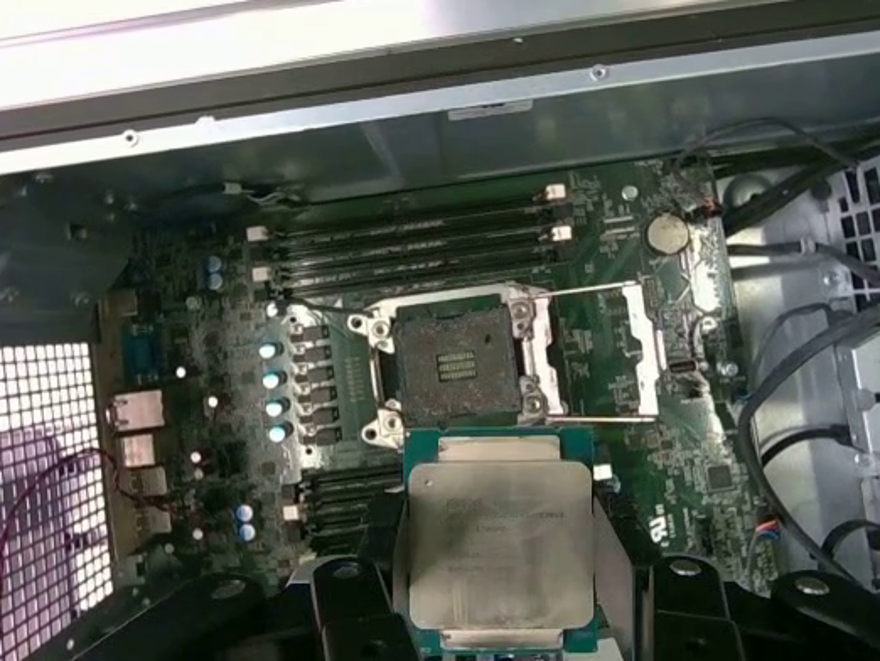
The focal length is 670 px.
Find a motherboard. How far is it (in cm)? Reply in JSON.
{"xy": [287, 336], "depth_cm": 33.7}
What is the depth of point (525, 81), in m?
0.193
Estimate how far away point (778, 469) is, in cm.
34.0
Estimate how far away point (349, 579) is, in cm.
10.6
